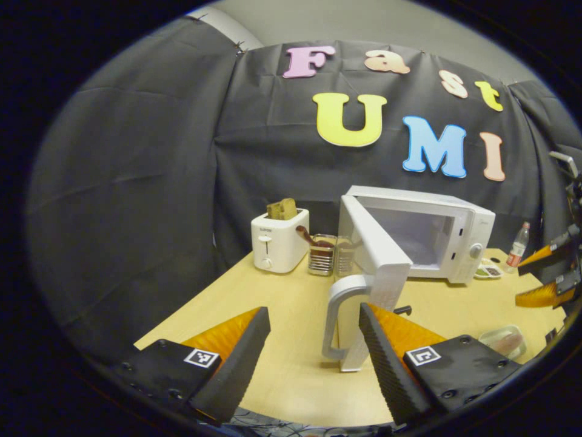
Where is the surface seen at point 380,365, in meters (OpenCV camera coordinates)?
(0.043, 0.087, 0.064)

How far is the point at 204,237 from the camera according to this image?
0.91m

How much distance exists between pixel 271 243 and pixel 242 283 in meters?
0.16

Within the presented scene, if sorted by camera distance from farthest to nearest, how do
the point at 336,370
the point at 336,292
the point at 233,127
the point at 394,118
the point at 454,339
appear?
1. the point at 233,127
2. the point at 394,118
3. the point at 336,370
4. the point at 336,292
5. the point at 454,339

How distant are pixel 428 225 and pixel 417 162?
42.0 cm

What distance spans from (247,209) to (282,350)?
808 millimetres

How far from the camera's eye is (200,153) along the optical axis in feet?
2.70

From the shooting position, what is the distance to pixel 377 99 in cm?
69.5

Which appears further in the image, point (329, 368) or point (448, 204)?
point (448, 204)

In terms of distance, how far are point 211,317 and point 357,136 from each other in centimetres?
93.7

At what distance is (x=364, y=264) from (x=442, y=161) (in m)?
0.92

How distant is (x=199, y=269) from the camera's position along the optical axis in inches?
34.56

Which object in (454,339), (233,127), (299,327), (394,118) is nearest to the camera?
(454,339)

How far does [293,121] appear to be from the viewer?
817mm

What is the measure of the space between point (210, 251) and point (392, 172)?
101.9 centimetres

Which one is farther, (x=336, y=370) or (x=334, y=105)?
(x=334, y=105)

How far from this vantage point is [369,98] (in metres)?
0.70

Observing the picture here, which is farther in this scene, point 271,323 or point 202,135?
point 202,135

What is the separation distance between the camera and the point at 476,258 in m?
0.35

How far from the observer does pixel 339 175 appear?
0.85m

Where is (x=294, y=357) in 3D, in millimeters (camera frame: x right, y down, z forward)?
(-3, 283, 266)

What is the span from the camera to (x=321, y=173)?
86.8 cm

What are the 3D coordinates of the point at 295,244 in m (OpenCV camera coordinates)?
(0.013, 0.092, 0.605)
